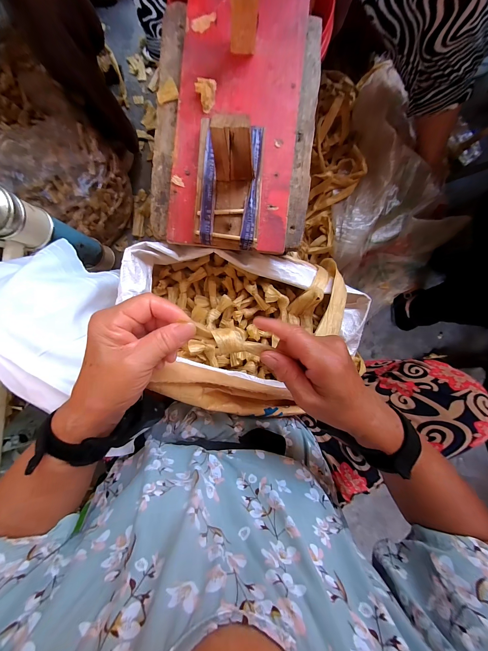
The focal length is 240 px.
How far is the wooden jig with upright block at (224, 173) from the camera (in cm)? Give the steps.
Endpoints: (233, 115), (225, 248)
True span ≈ 16.4 cm
Apparent span = √((233 − 225)² + (248 − 115)²) = 133 px
Distance = focal length × true span ÷ apparent span = 240 × 16.4 ÷ 133 = 29.6 cm
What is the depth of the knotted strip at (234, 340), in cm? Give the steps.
Endpoints: (194, 336), (273, 349)
True span ≈ 7.5 cm
Apparent span = √((273 − 194)² + (349 − 336)²) = 80 px
Distance = focal length × true span ÷ apparent span = 240 × 7.5 ÷ 80 = 22.5 cm
